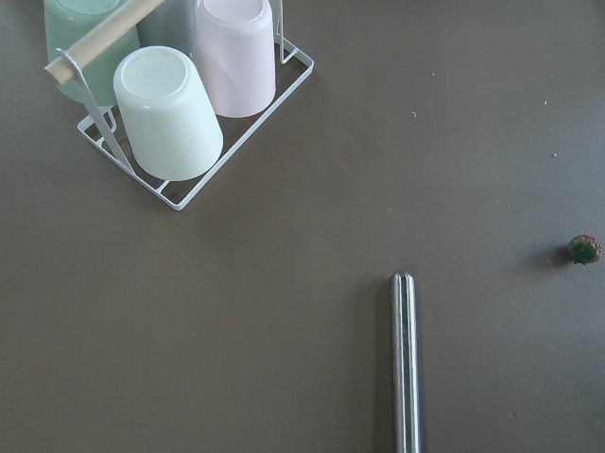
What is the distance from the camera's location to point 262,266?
1.435 feet

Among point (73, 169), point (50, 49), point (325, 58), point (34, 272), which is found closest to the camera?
point (50, 49)

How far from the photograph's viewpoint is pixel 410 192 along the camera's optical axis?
483mm

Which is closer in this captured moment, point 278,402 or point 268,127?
point 278,402

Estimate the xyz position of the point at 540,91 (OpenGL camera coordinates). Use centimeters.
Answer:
(29.6, 17.3, -54.7)

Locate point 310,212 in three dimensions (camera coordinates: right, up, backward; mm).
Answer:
(8, 17, -460)

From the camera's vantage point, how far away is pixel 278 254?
0.44m

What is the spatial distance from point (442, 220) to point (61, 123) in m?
0.41

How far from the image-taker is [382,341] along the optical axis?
43.3 centimetres

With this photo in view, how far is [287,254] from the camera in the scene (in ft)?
1.46

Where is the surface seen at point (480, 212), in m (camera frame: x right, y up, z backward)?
(0.197, 0.018, -0.488)

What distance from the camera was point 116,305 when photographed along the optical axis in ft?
1.34

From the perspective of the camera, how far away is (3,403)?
37.3cm

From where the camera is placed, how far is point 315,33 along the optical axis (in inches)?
20.61

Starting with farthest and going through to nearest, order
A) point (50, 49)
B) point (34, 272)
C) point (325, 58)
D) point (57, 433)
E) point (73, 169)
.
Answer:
1. point (325, 58)
2. point (73, 169)
3. point (34, 272)
4. point (57, 433)
5. point (50, 49)

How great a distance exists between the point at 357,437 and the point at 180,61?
35.2 cm

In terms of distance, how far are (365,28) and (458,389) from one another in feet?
1.39

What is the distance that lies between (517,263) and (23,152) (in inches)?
20.67

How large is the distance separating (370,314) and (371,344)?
0.03 meters

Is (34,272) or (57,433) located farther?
(34,272)

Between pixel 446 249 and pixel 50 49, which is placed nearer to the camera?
pixel 50 49

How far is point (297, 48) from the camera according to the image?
1.645 ft

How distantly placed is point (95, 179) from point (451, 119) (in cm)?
39.7
